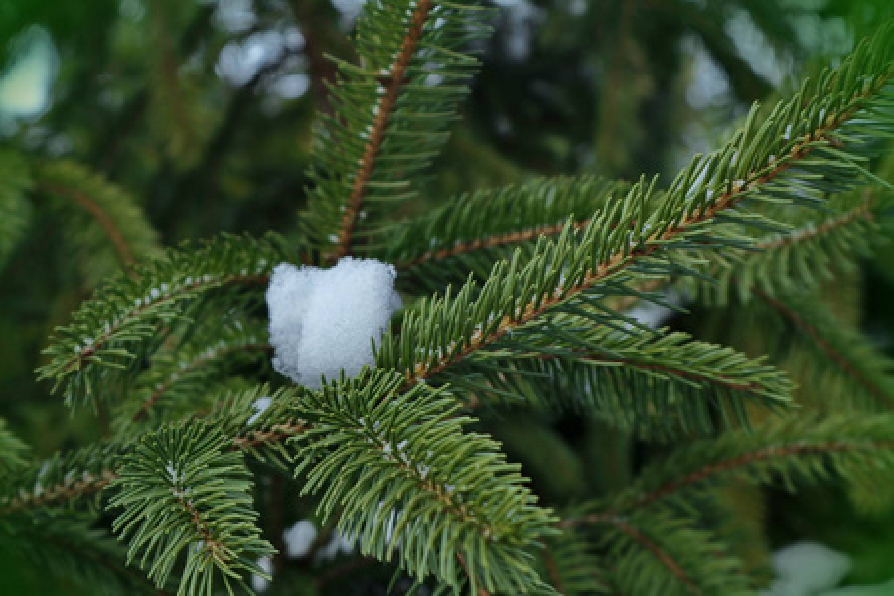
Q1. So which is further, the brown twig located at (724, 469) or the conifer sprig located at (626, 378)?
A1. the brown twig

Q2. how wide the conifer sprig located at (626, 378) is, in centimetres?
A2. about 2.9 centimetres

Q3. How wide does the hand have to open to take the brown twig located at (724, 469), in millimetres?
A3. about 3 millimetres

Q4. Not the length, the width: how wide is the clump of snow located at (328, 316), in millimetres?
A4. about 38 millimetres

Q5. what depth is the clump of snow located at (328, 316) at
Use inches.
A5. about 13.7 inches

